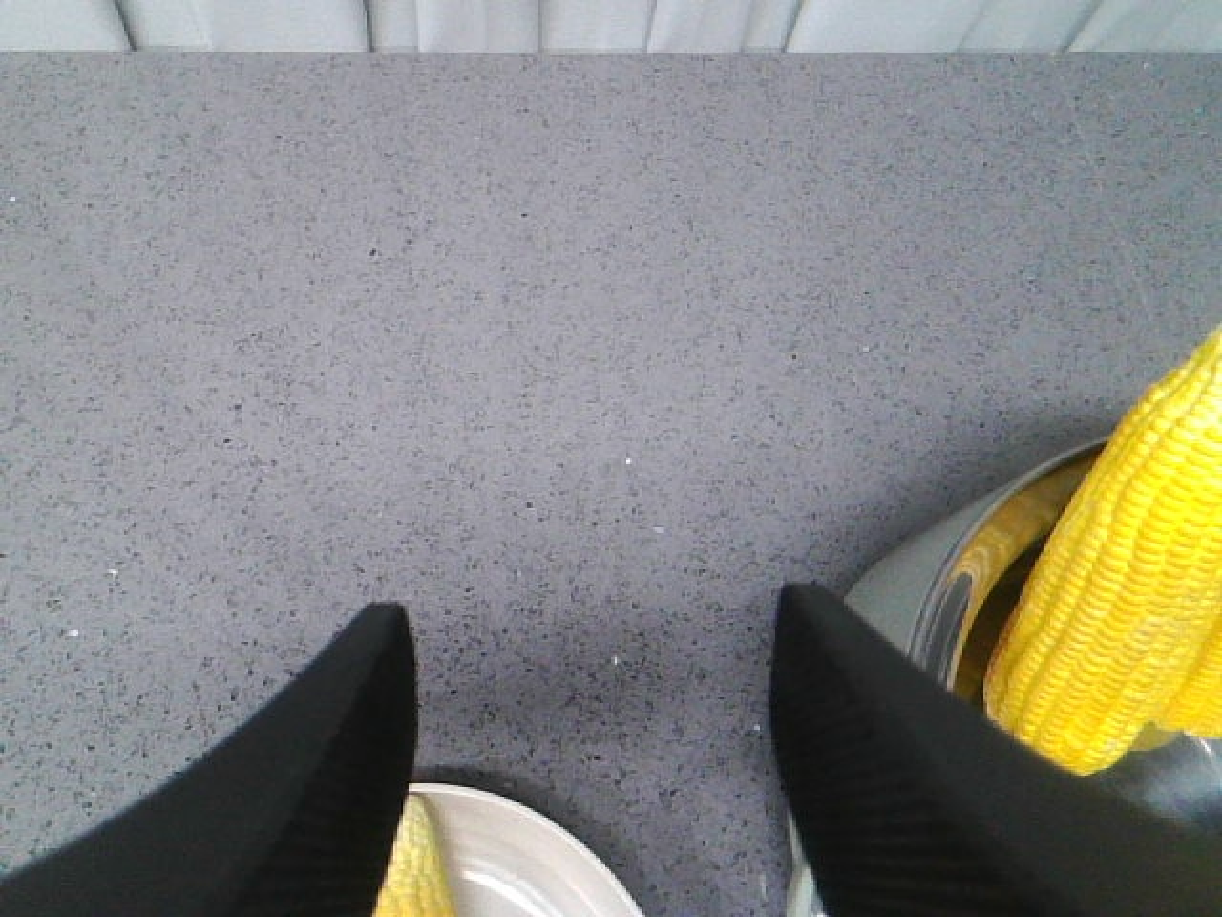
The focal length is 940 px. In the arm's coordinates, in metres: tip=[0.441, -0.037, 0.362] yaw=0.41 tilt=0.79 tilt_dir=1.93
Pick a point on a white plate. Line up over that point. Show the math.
White plate: at (516, 864)
Where the gripper would land: (527, 775)
Offset right in the image ≈ -0.003 m
Offset up in the image ≈ -0.032 m
Image right, in the arm's axes = (cos(yaw), sin(yaw)) = (cos(0.41), sin(0.41)) = (0.917, 0.399)
Image up, in the arm's axes = (-sin(yaw), cos(yaw)) = (-0.399, 0.917)
Move = offset right × image right + offset up × image up = -0.003 × (0.917, 0.399) + (-0.032) × (-0.399, 0.917) = (0.010, -0.031) m
New position = tip + move = (0.441, -0.037) + (0.010, -0.031) = (0.451, -0.068) m
Length of the move = √(0.010² + (-0.031)²) = 0.033 m
Lined up before the move (within 0.02 m)? 0.033 ≥ 0.02, so no
